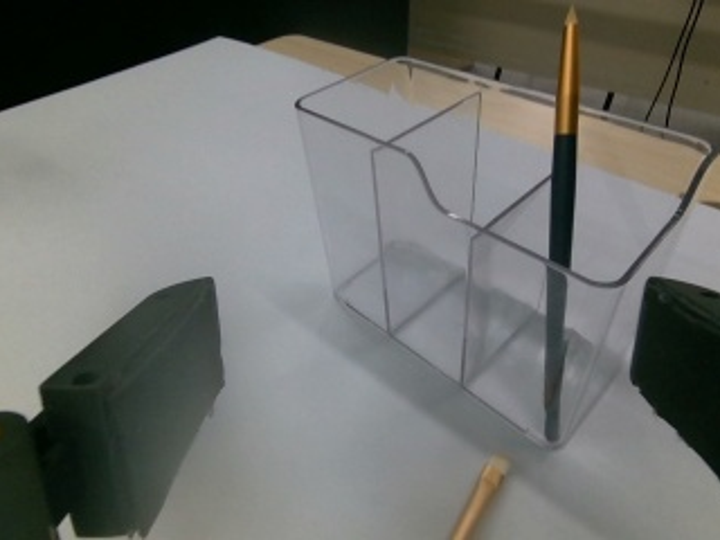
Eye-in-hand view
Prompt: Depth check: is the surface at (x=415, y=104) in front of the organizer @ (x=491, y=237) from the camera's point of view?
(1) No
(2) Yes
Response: 1

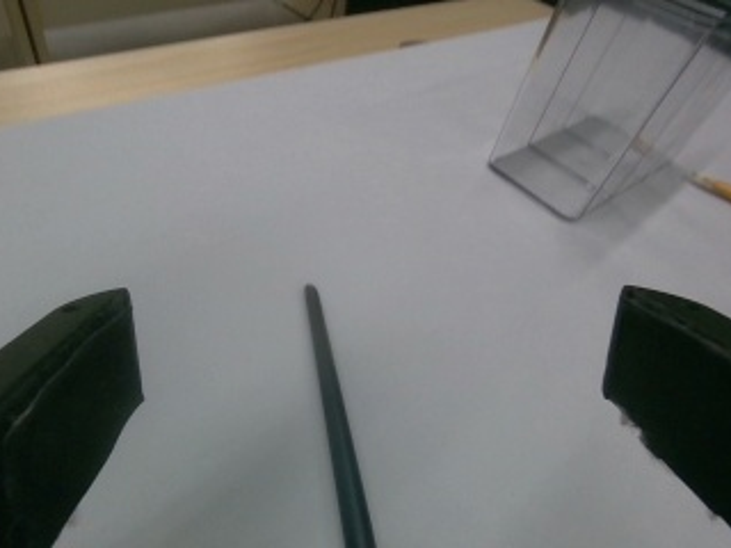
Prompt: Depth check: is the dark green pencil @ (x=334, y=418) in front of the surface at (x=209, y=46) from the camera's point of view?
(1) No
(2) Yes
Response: 2

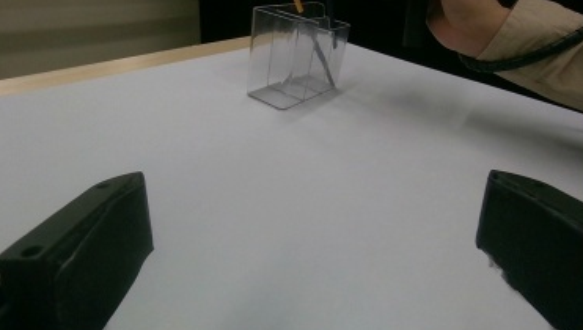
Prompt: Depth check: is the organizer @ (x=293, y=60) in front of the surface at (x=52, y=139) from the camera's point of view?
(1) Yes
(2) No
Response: 2

